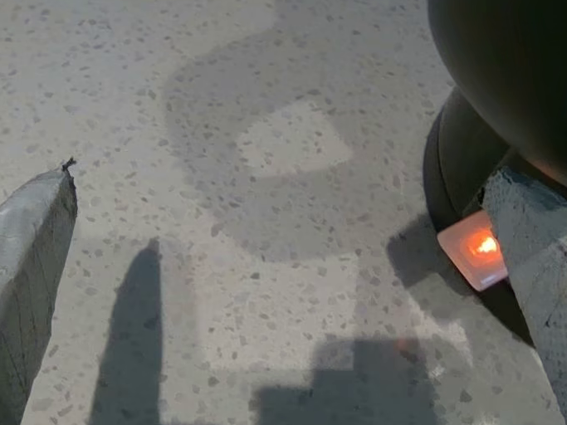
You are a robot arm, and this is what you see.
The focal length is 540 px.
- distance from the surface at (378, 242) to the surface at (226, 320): 59 mm
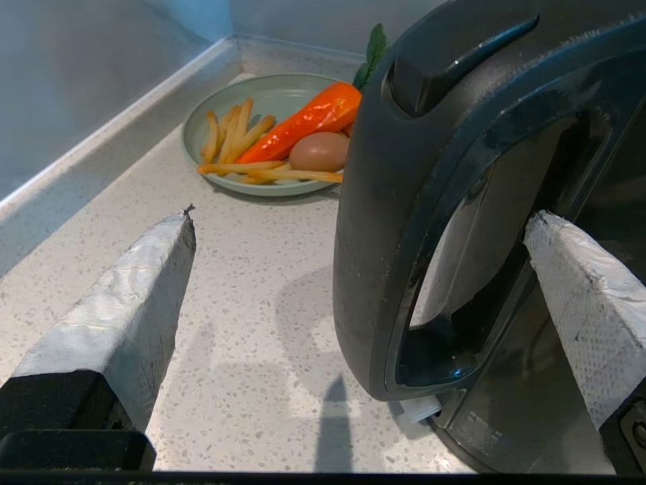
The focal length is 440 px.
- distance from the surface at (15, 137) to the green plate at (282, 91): 274 mm
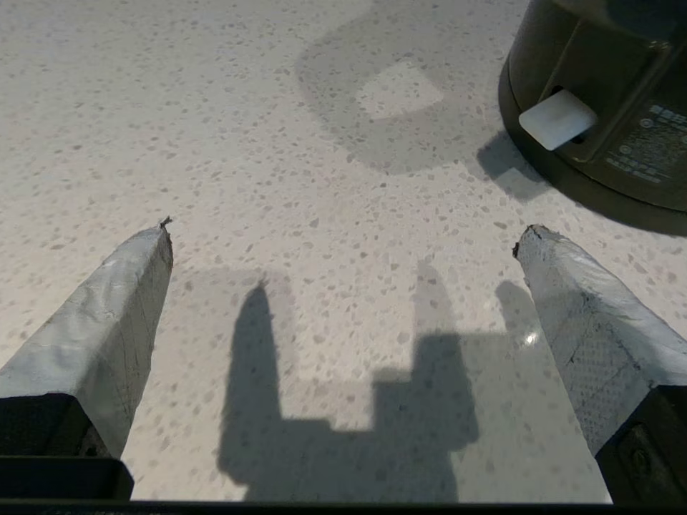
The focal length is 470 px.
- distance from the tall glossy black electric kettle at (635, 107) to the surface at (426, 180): 81 mm
